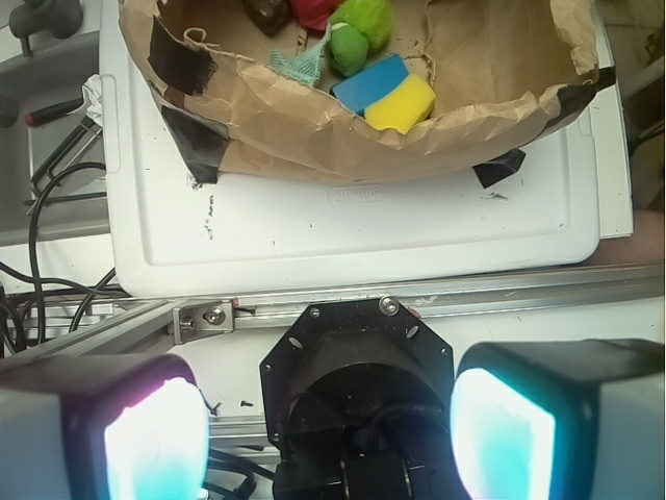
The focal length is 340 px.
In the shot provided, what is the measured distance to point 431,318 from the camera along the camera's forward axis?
0.29 meters

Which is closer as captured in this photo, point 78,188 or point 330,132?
point 330,132

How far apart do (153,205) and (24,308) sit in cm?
18.7

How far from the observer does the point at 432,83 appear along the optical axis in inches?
10.49

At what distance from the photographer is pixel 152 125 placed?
29.3 cm

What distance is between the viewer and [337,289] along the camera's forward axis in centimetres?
29.1

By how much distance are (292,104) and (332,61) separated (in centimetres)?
12.6

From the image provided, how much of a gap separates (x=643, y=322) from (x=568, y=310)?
8.2 cm

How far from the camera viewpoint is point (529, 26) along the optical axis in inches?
9.29

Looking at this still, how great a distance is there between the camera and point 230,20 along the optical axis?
0.27 metres

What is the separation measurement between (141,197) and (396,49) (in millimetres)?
247

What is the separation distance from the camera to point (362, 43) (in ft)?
0.79

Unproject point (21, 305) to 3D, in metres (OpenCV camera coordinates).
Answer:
(-0.303, 0.052, 0.329)

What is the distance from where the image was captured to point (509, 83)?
0.844ft

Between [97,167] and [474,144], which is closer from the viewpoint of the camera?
[474,144]

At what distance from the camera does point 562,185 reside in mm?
280

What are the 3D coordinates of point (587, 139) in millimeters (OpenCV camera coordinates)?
(234, -100, 277)

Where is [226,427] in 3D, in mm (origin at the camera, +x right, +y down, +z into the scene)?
(-82, 158, 308)

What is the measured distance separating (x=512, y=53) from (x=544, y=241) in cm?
15.3

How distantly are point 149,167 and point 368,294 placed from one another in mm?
219
